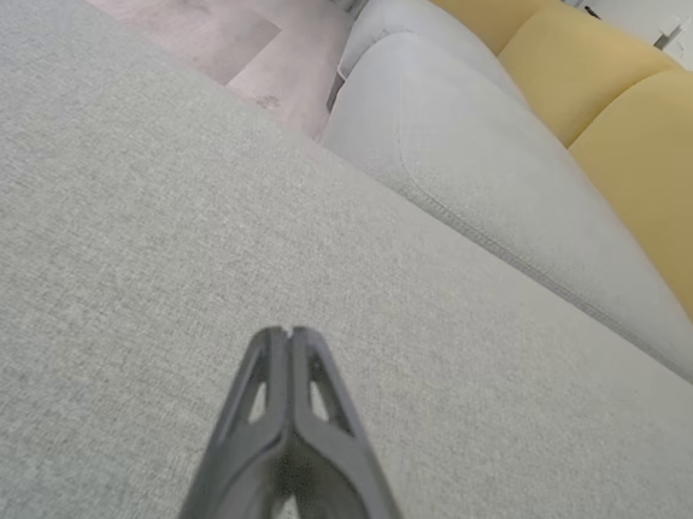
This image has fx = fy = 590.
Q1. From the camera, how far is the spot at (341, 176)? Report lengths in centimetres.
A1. 41.7 cm

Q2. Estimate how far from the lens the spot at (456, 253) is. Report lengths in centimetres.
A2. 42.3 cm

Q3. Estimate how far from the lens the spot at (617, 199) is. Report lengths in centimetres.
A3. 134.6 cm

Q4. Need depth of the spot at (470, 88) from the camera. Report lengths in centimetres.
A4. 117.8 cm

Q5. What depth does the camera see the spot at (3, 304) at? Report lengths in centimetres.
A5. 17.0 cm

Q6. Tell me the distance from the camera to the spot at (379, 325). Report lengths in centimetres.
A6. 27.8 cm

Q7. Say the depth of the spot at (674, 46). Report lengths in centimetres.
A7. 215.5 cm

